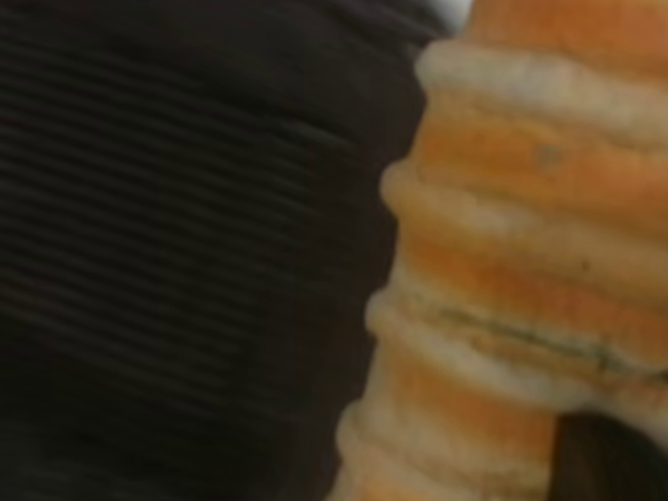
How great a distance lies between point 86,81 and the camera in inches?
13.37

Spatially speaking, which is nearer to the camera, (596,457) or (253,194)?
(596,457)

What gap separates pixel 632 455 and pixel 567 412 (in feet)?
0.038

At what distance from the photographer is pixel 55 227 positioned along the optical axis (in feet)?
1.101

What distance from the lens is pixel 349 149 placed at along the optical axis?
324 millimetres

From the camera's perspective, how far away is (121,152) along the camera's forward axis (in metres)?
0.335

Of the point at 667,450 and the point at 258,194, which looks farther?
the point at 258,194

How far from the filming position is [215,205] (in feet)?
1.080

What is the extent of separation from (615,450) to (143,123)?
0.250m

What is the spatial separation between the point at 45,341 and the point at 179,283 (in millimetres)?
50

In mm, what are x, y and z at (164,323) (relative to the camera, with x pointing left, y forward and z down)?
(56, 327, 24)

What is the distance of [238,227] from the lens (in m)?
0.327

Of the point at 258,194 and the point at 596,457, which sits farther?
the point at 258,194

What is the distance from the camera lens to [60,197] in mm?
336

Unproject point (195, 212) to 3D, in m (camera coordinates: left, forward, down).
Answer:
(0.046, 0.330, -0.013)

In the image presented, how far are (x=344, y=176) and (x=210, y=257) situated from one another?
0.168ft

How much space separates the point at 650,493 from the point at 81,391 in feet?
0.825

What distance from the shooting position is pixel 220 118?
0.332 meters

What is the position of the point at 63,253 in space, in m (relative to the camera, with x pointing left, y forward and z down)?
(0.091, 0.334, 0.001)

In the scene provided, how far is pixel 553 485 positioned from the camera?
126 millimetres
